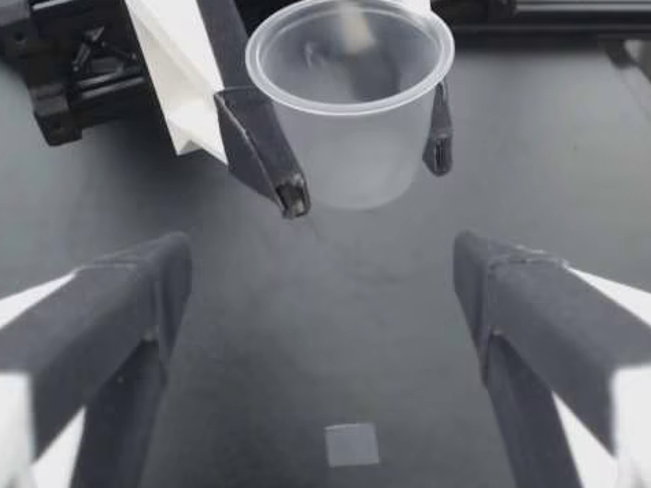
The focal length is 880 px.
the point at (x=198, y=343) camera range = 14.4 in
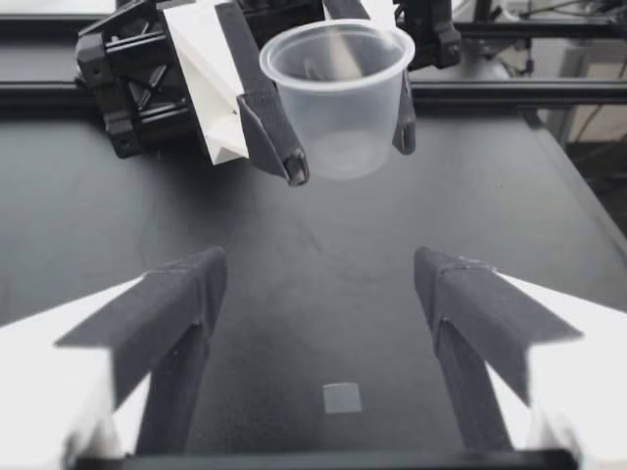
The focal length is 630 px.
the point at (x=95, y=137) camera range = 20.5 in
